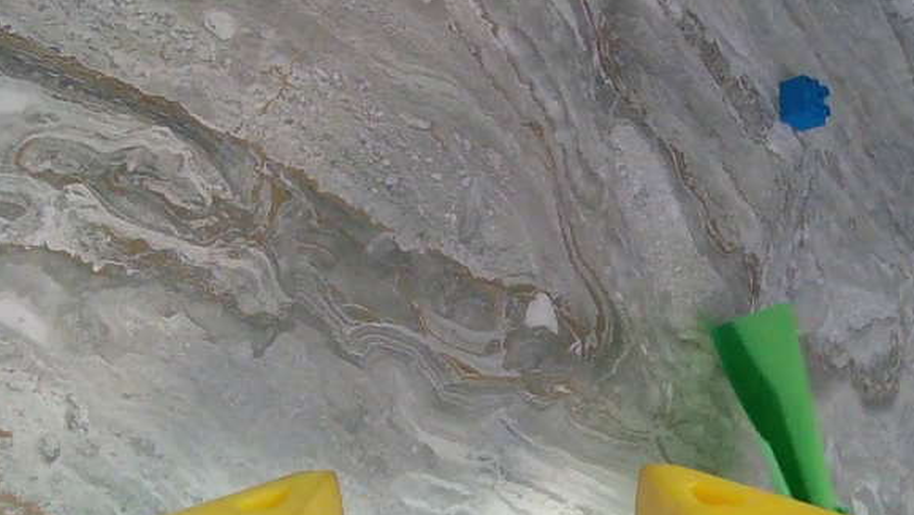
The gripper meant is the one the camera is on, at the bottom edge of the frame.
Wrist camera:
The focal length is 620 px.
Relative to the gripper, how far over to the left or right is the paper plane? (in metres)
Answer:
Right by 0.180 meters.
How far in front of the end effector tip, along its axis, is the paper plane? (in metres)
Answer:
0.246 meters.
